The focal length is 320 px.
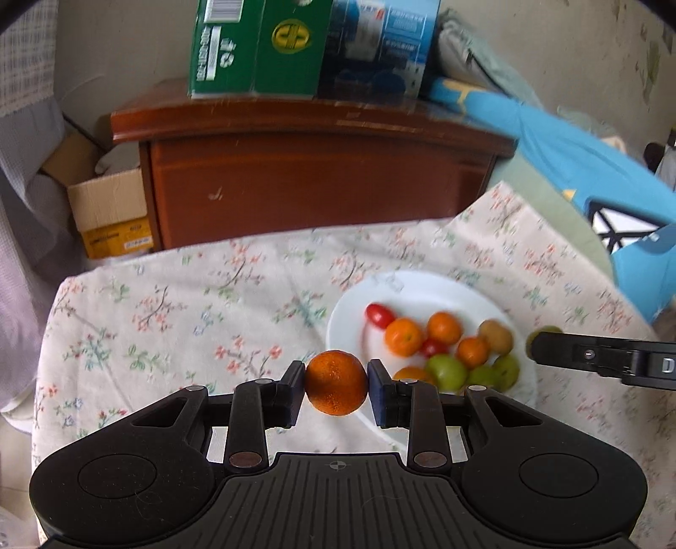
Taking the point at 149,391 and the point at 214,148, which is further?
the point at 214,148

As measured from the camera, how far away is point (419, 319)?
11.77 inches

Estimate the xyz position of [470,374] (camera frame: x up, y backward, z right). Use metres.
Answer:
(-0.068, -0.239, 0.108)

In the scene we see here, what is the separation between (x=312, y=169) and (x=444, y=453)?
0.300m

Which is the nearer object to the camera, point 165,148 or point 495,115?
point 165,148

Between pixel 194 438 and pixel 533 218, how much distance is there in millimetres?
445

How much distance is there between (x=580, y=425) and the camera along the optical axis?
9.00 inches

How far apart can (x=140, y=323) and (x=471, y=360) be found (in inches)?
11.62

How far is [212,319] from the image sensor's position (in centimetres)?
26.5

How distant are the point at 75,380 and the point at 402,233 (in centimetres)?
40.7

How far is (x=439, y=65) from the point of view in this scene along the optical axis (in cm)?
46.8

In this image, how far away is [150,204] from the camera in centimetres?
26.7

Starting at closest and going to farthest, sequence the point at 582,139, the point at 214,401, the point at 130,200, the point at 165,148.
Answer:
the point at 214,401 → the point at 165,148 → the point at 582,139 → the point at 130,200

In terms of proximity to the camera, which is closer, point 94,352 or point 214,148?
point 94,352

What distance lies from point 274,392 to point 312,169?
0.846ft

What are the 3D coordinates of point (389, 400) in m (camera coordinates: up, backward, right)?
(-0.038, -0.106, 0.018)

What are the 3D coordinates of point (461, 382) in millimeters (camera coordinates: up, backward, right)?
(-71, -230, 97)

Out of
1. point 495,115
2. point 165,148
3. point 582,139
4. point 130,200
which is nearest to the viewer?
point 165,148

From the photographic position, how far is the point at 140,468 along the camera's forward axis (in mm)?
50

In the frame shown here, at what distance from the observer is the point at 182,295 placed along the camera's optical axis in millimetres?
277

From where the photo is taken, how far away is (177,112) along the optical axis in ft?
0.667

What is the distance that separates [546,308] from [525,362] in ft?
0.439

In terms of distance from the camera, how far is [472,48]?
13.79 inches
